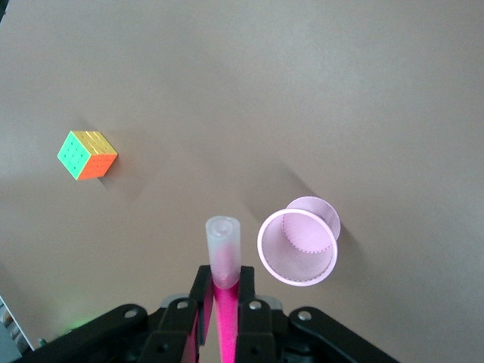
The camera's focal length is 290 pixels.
**Question:** Does the width of the colour cube at x=87, y=155 exceed 0.12 metres?
**Answer:** no

**Question:** Find the distance between the colour cube at x=87, y=155 and the camera.
**Answer:** 0.478 metres

